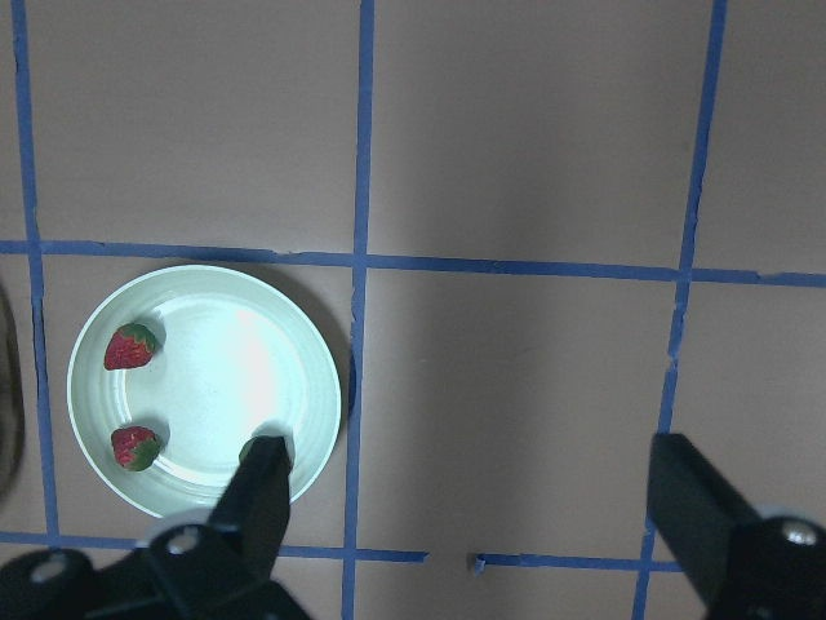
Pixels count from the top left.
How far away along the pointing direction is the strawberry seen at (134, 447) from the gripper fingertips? about 9.9 inches
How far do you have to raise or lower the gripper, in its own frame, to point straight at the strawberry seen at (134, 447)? 4.6 inches down
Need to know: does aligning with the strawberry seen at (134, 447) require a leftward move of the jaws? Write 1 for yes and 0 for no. 1
